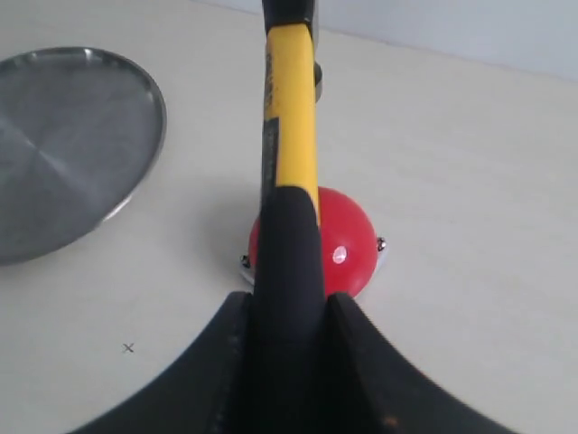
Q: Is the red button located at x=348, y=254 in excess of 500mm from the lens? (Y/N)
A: N.
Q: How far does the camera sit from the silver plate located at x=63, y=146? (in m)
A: 0.442m.
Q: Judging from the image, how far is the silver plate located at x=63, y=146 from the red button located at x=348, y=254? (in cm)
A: 31.1cm.
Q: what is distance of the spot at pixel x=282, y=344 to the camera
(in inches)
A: 3.5in.
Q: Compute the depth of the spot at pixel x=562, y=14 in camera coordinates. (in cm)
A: 41.2cm.
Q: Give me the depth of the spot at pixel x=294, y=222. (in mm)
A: 112mm.
